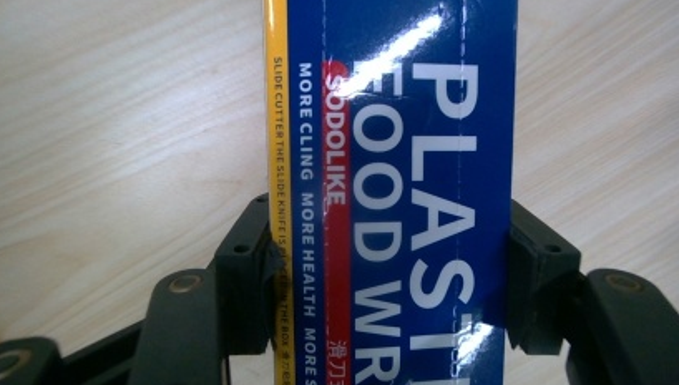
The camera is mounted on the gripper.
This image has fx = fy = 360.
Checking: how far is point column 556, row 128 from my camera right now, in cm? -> It's 20.2 cm away.
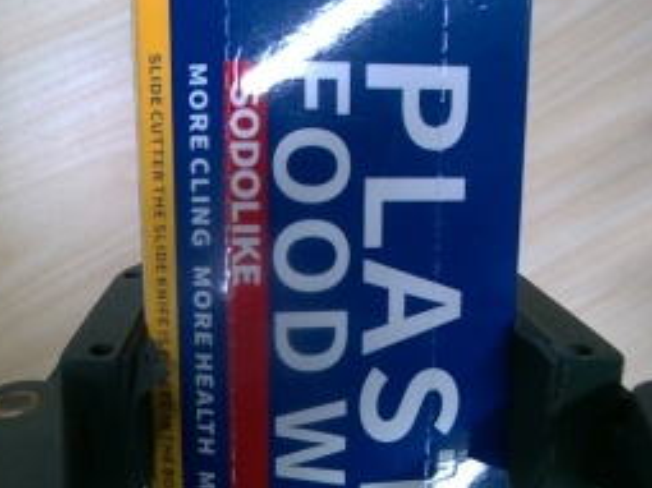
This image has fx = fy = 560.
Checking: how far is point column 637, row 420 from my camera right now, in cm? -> It's 7.0 cm away.
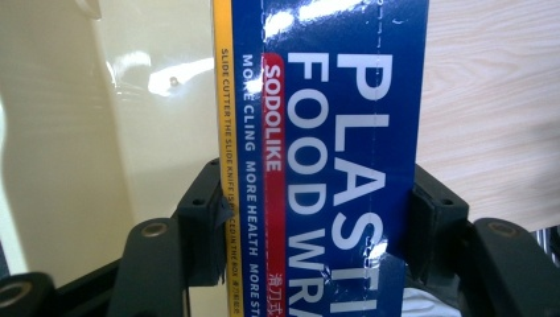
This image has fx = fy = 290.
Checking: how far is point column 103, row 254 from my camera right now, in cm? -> It's 25.6 cm away.
